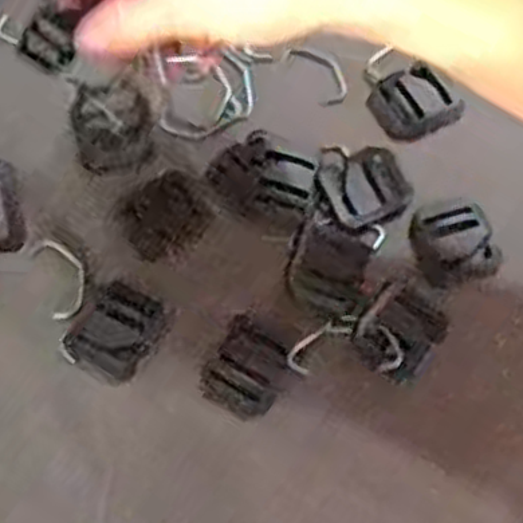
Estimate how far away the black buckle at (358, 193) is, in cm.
39.0
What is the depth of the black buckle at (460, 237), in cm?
38.5
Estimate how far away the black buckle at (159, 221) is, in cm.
38.9
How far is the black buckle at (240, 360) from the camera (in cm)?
37.0
